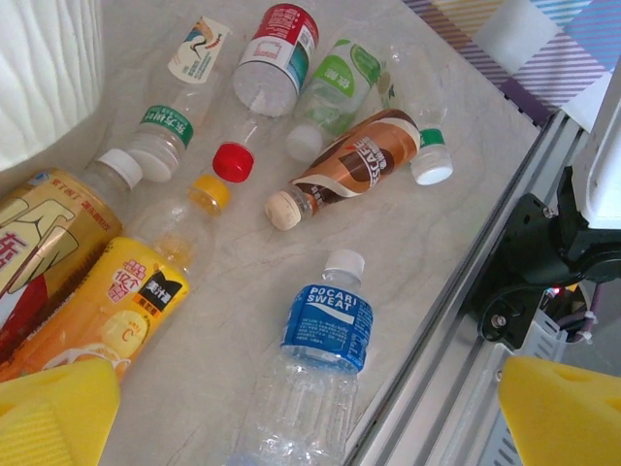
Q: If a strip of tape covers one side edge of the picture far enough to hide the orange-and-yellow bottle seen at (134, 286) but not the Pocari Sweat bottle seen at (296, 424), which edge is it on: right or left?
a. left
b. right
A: a
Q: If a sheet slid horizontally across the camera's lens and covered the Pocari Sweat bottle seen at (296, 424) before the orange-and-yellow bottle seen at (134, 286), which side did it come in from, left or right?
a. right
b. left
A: a
